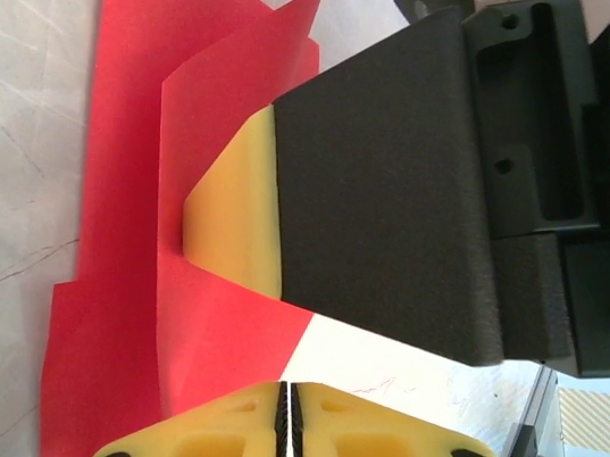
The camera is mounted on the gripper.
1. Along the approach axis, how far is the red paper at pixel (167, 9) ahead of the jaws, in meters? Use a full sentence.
Ignoring sideways offset, the red paper at pixel (167, 9) is ahead of the fingertips along the gripper's pointing direction by 0.070 meters.
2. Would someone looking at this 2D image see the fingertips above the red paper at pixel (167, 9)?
No.
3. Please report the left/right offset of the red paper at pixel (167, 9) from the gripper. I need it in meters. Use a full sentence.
The lateral offset of the red paper at pixel (167, 9) from the gripper fingertips is 0.033 meters left.
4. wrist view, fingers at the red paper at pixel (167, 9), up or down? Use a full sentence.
To aim directly at the red paper at pixel (167, 9), the end effector must shift, in its own camera frame, up.
